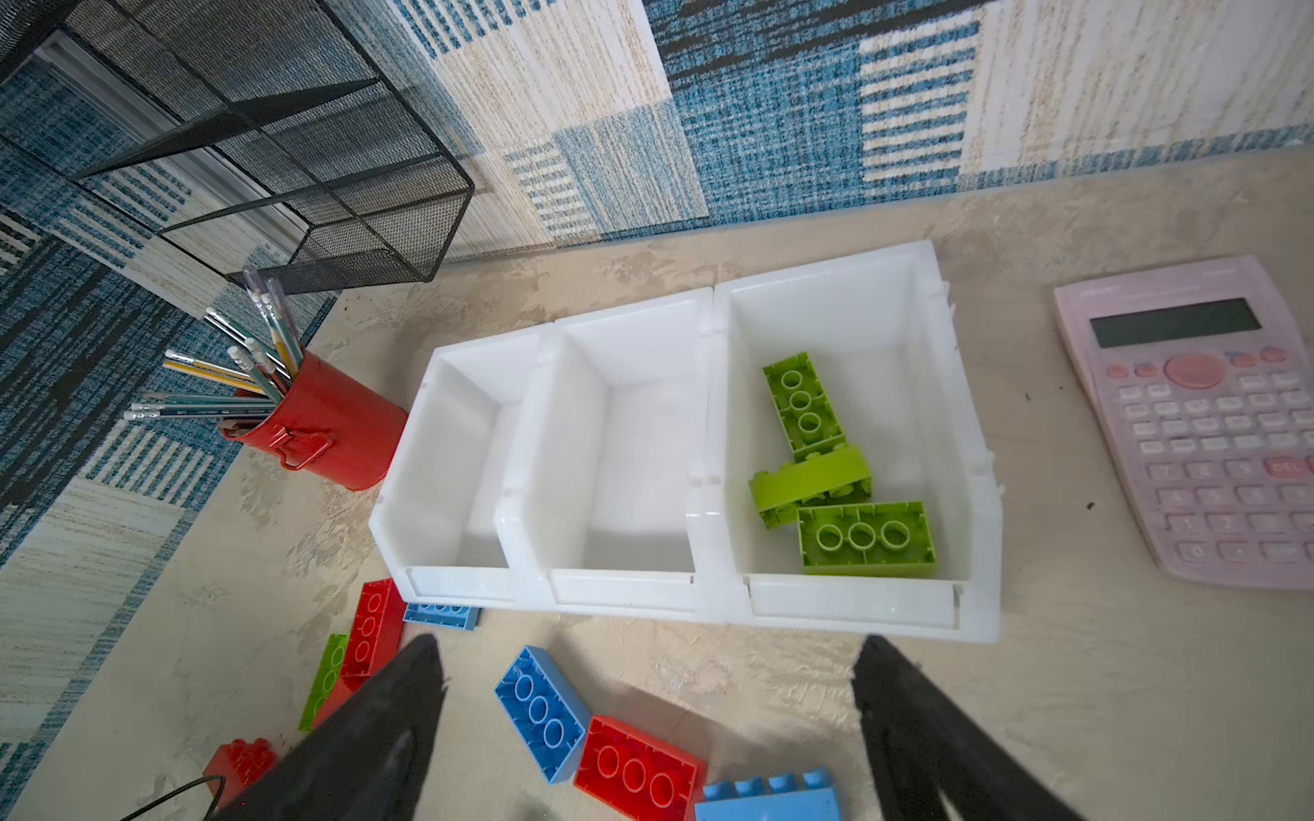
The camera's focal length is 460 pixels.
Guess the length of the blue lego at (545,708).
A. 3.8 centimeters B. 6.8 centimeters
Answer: B.
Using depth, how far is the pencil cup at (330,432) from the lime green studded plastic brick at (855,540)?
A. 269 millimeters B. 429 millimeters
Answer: B.
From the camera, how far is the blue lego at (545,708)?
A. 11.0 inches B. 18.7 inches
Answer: A.
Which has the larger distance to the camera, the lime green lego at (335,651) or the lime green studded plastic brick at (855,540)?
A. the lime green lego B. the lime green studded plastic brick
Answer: A.
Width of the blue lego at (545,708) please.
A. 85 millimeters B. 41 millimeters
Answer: B.
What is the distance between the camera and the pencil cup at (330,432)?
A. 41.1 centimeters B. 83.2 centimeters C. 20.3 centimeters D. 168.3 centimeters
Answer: A.
